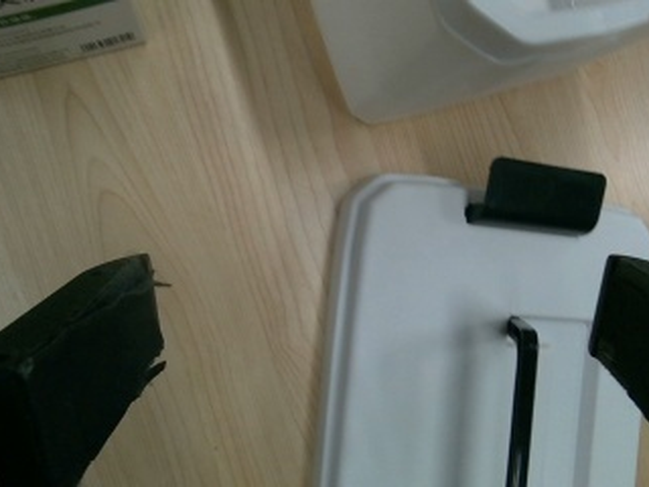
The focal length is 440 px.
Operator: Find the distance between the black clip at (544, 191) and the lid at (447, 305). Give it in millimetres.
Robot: 71
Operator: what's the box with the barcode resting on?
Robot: It's on the light wood-grain surface.
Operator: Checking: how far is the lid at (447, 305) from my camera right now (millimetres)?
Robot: 210
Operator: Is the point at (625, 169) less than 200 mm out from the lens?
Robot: No.
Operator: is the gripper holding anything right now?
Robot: No, its jaws are open.
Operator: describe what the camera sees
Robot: A wrist-camera view of a light wood-grain surface with a pale grey lid-like panel that has a black handle and black latch, a white plastic container, the corner of a box with a barcode, and dark gripper jaws at the sides.
